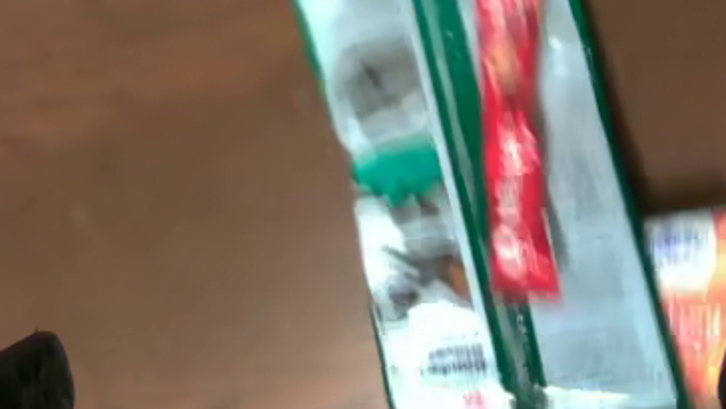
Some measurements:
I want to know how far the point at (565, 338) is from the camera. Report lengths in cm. Somewhere near 27.5 cm.
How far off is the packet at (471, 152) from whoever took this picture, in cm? It's roughly 28.6 cm from the lens.
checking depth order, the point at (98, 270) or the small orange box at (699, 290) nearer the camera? Closer: the small orange box at (699, 290)
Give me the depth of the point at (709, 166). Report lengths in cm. Somewhere near 28.2 cm.
